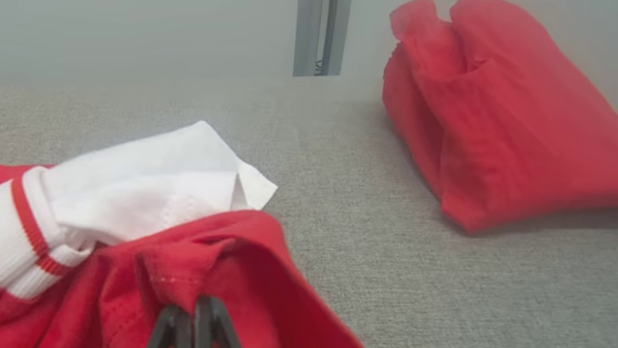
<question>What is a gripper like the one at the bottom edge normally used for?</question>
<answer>Grasping and moving objects</answer>
<question>distance from camera to the red cloth @ 515,118, in inches?</question>
<answer>~9.8 inches</answer>
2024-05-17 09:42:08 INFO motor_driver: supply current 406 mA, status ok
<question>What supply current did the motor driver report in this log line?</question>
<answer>The motor driver reported a supply current of 406 mA.</answer>
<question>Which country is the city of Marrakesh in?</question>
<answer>Marrakesh is in Morocco.</answer>
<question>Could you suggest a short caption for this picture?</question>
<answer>Folded fabrics on a grey surface</answer>
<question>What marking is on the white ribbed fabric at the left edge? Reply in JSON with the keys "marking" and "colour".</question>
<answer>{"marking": "stripe", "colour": "red"}</answer>
